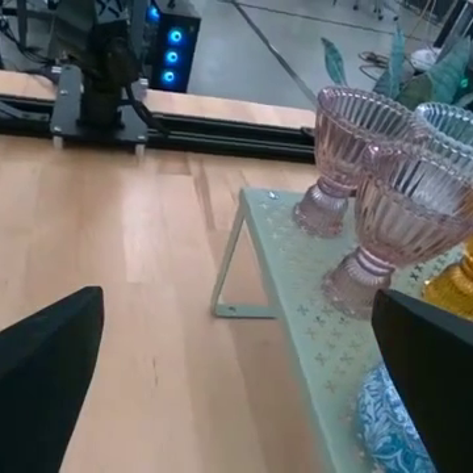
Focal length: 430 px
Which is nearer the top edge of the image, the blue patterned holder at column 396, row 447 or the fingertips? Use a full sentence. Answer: The fingertips are nearer the top of the image than the blue patterned holder at column 396, row 447.
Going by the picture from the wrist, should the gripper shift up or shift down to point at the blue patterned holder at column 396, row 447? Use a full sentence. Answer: In image space, the end effector points at the blue patterned holder at column 396, row 447 after moving down.
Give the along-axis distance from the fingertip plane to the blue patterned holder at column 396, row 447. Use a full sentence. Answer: Along where the gripper points, the separation between its tips and the blue patterned holder at column 396, row 447 is 3.3 centimetres.
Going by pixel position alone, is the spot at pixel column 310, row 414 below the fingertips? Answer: Yes.
